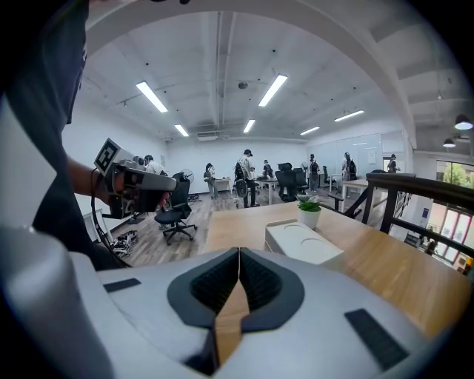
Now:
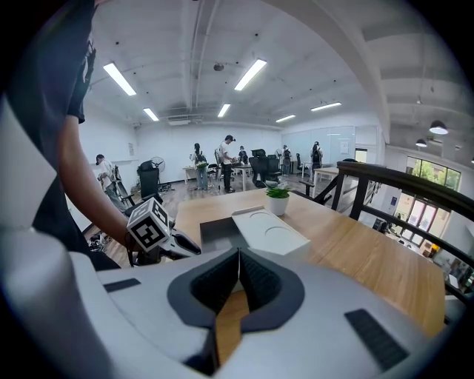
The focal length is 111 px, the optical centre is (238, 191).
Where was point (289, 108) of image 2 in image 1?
[312, 120]
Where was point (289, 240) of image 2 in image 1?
[324, 251]
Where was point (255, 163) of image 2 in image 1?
[281, 177]
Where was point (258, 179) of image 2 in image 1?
[285, 193]
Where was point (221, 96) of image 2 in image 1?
[246, 112]
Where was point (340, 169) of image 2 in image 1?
[369, 182]
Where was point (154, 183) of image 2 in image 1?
[185, 194]
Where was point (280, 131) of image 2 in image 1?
[305, 144]
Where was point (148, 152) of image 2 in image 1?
[178, 164]
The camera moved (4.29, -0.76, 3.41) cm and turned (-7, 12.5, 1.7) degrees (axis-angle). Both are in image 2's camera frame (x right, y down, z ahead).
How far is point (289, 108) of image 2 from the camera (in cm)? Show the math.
Match in image 1: (312, 120)
Lens distortion: too large to triangulate
Estimated depth ≈ 462.6 cm
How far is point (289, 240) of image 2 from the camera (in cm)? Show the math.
Match in image 1: (324, 251)
Lens distortion: too large to triangulate
Estimated depth ≈ 26.3 cm
